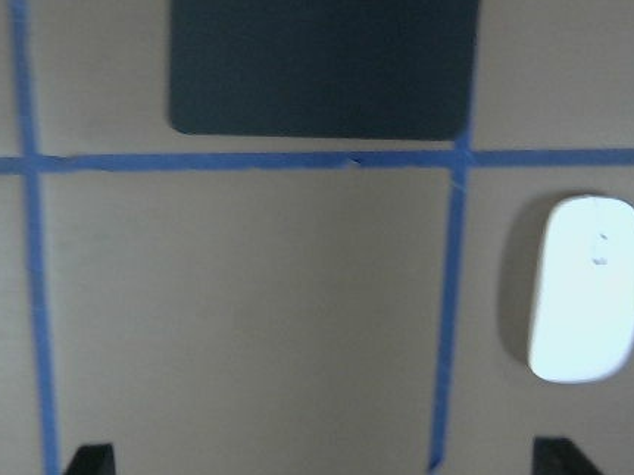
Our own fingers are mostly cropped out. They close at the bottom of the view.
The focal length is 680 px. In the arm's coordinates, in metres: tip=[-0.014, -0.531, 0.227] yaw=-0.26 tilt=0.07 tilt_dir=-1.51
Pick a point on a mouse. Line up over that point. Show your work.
Mouse: pixel (595, 246)
Going straight down, the gripper lands at: (282, 240)
Gap right in the image: about 0.170 m
Gap up in the image: about -0.004 m
Image right, in the arm's axes = (cos(yaw), sin(yaw)) = (cos(-0.26), sin(-0.26)) = (0.966, -0.257)
Image up, in the arm's axes = (-sin(yaw), cos(yaw)) = (0.257, 0.966)
Move = gap right * image right + gap up * image up = 0.170 * (0.966, -0.257) + (-0.004) * (0.257, 0.966) = (0.163, -0.048) m
Goal = tip + move = (-0.014, -0.531) + (0.163, -0.048) = (0.149, -0.579) m
Length of the move = sqrt(0.163^2 + (-0.048)^2) = 0.170 m
Lined up already (within 0.02 m)? 0.170 >= 0.02, so no
